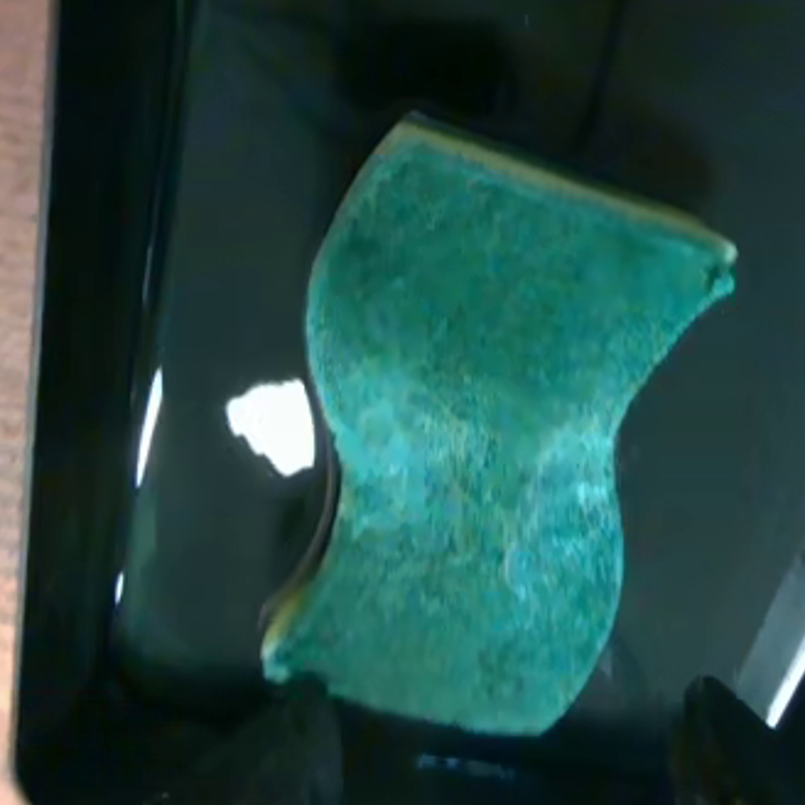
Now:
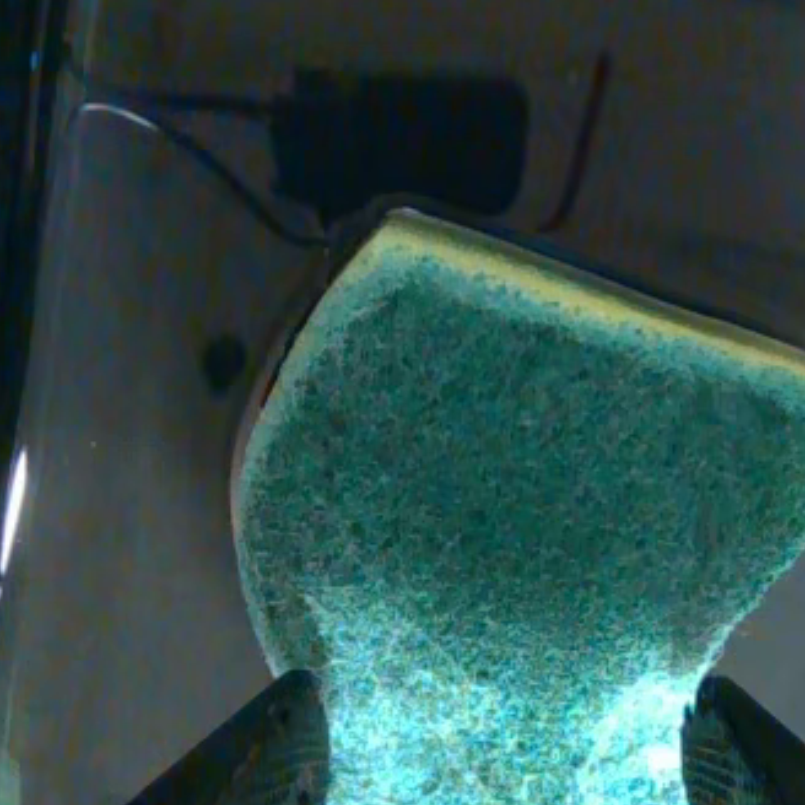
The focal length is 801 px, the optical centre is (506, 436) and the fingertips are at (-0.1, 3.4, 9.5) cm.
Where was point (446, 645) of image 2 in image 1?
[440, 395]
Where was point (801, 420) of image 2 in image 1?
[665, 252]
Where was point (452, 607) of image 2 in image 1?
[443, 368]
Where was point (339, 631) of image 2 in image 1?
[372, 390]
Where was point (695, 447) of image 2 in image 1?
[594, 267]
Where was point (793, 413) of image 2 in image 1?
[659, 247]
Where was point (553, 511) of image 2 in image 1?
[504, 306]
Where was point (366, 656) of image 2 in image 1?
[389, 407]
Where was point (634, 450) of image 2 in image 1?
[554, 268]
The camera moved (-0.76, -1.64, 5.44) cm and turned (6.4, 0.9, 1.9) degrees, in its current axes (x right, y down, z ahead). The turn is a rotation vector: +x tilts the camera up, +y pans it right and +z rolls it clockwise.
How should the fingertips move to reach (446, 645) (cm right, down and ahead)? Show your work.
Match in image 1: (440, 395)
Lens distortion: small
Without the rotation = (440, 395) rotated by (-6.4, -0.9, -1.9) degrees = (427, 487)
Parallax in y = 487 − 645 = -158 px
Pixels from centre = 487 − 436 = 51 px
Depth = (focal length × move down − pixels from centre × move ahead) ÷ parallax = (801 × (-1.64) − 51 × 5.44) ÷ (-158) = (-1313.64 − 277.44) ÷ (-158) = -1591.08 ÷ (-158) = 10.1 cm
Right of the camera = (x − centre x) × depth ÷ focal length = (446 − 506) × 10.1 ÷ 801 = -0.8 cm
Down from the camera = (y − centre y) × depth ÷ focal length = (645 − 436) × 10.1 ÷ 801 = 2.6 cm
From the fingertips = (right, down, depth) − fingertips = (-0.8, 2.6, 10.1) − (-0.1, 3.4, 9.5) = (-0.7, -0.8, 0.6) cm
Between the fingers? maybe
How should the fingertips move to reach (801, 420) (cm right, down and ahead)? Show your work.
Match in image 1: (665, 252)
Lens distortion: small
Without the rotation = (665, 252) rotated by (-6.4, -0.9, -1.9) degrees = (644, 340)
Parallax in x = 644 − 801 = -157 px
Pixels from centre = 644 − 506 = 138 px
Depth = (focal length × move right − pixels from centre × move ahead) ÷ parallax = (801 × (-0.76) − 138 × 5.44) ÷ (-157) = (-608.76 − 750.72) ÷ (-157) = -1359.48 ÷ (-157) = 8.7 cm
Right of the camera = (x − centre x) × depth ÷ focal length = (801 − 506) × 8.7 ÷ 801 = 3.2 cm
Down from the camera = (y − centre y) × depth ÷ focal length = (420 − 436) × 8.7 ÷ 801 = -0.2 cm
From the fingertips = (right, down, depth) − fingertips = (3.2, -0.2, 8.7) − (-0.1, 3.4, 9.5) = (3.3, -3.6, -0.8) cm
Between the fingers? no
